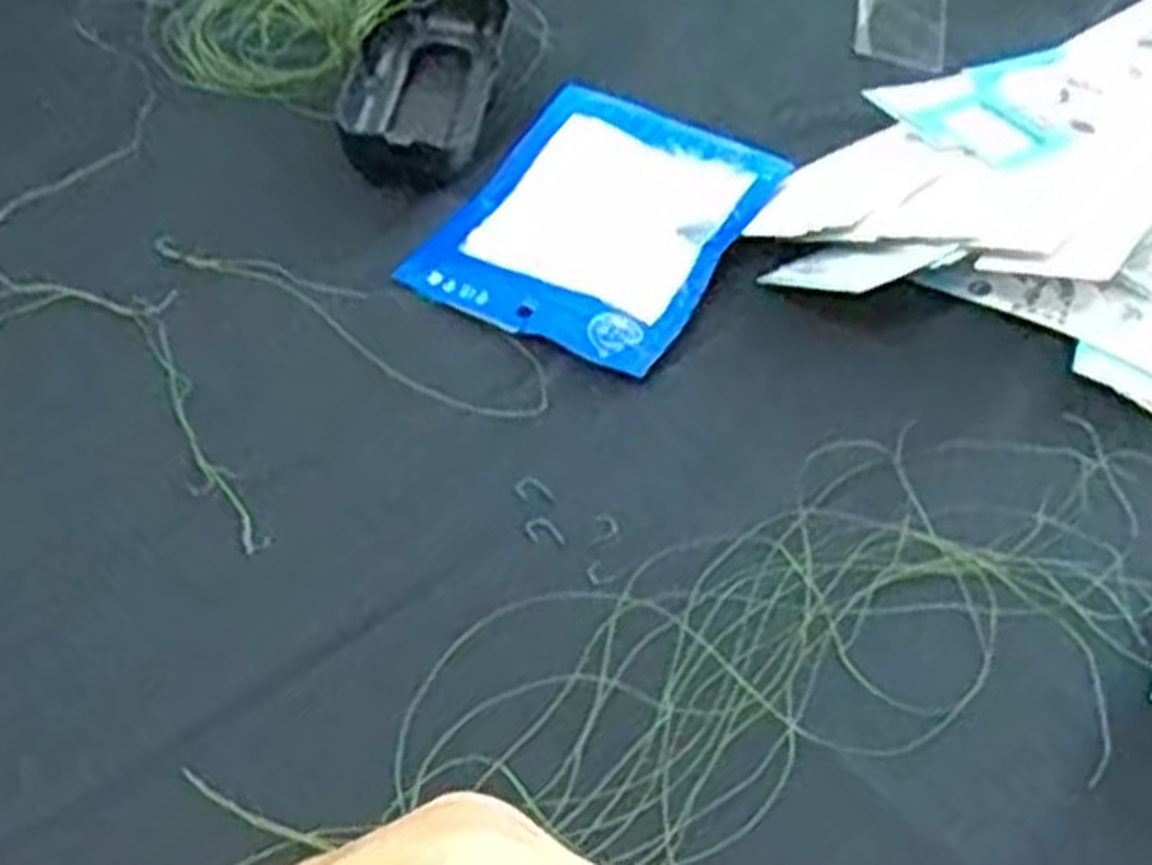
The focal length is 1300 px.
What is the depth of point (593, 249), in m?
0.471
